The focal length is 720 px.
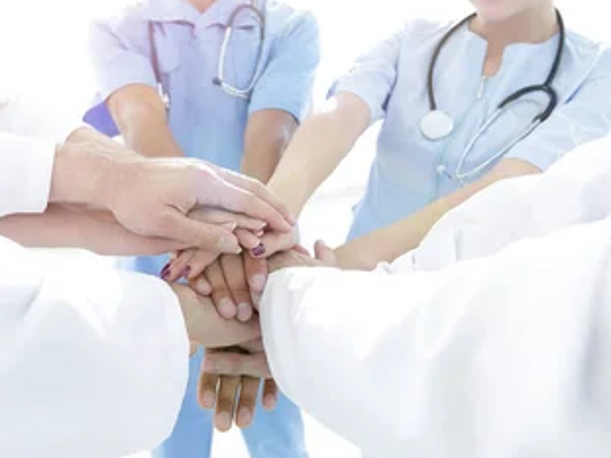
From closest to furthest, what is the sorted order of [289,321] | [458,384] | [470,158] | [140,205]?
[458,384] < [289,321] < [140,205] < [470,158]

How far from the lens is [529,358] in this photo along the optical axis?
0.37 m

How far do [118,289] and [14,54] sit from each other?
6.27 feet

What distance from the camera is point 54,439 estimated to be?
1.52 feet

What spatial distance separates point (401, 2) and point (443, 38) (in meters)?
2.17

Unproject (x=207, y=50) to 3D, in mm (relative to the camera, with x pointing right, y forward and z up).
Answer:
(-188, 1343, 343)

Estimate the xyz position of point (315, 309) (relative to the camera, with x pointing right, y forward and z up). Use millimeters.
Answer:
(7, 657, -72)

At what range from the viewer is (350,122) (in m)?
1.20

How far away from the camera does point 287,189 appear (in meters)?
1.13

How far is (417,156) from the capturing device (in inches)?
47.3

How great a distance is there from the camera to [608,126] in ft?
3.68

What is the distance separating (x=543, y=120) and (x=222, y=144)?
562 mm

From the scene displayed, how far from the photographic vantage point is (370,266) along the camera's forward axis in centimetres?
106

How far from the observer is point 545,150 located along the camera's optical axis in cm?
107

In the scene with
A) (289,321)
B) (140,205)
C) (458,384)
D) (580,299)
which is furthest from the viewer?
(140,205)

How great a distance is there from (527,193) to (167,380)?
44 cm

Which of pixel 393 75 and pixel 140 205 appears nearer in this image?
pixel 140 205

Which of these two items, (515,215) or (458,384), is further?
(515,215)

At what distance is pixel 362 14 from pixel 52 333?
117 inches

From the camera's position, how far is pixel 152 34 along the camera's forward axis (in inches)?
52.7

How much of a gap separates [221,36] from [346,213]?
207 centimetres

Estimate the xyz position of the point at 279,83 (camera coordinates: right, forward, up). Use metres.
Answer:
(-0.05, 1.31, 0.27)

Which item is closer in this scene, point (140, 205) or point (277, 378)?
point (277, 378)
